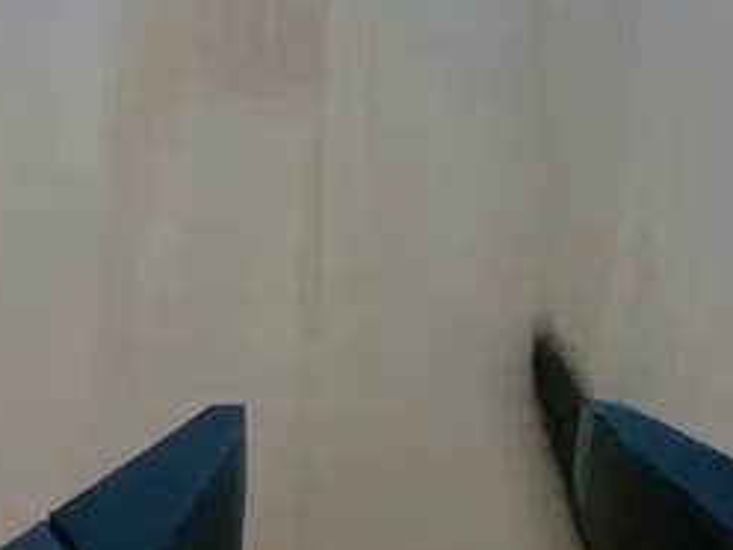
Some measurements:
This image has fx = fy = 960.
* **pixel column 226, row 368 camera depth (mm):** 210
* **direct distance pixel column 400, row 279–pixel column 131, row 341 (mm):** 62
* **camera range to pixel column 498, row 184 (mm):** 222
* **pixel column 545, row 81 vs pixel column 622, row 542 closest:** pixel column 622, row 542
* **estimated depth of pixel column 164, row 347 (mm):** 210
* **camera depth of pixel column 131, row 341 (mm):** 210
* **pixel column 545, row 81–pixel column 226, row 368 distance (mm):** 98
